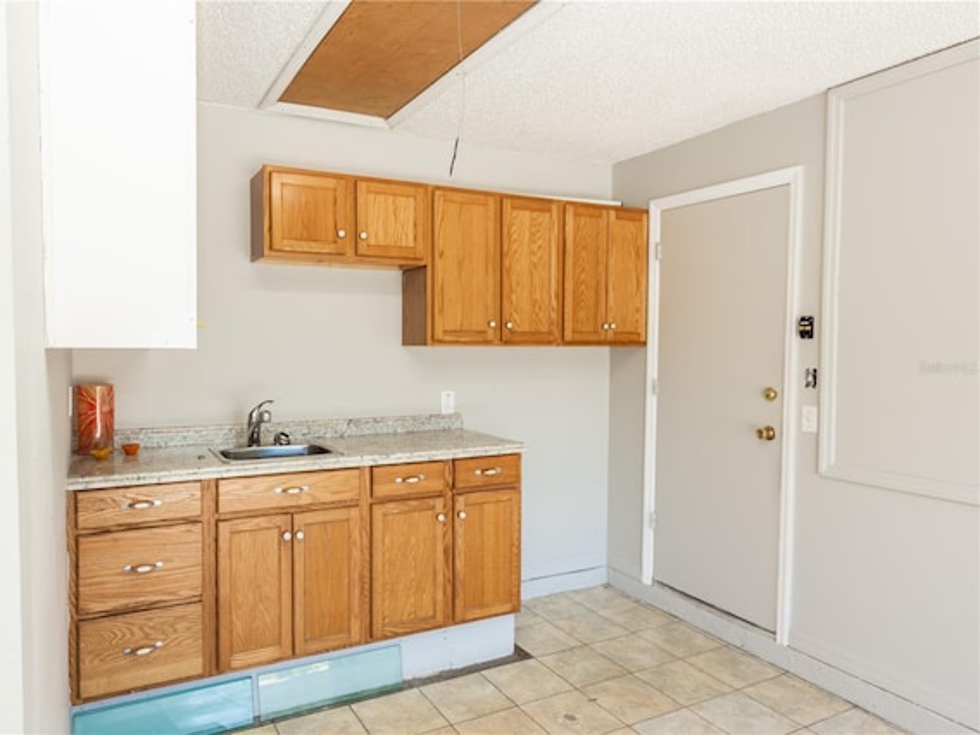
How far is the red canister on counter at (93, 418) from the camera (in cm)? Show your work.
Endpoints: (89, 381), (89, 454)
Actual size ≈ 29.5 cm
Size in the image = 454 - 381 = 73 px
Focal length ≈ 650 px
Depth = focal length · actual size / size in the image = 650 · 29.5 / 73 = 262.7 cm
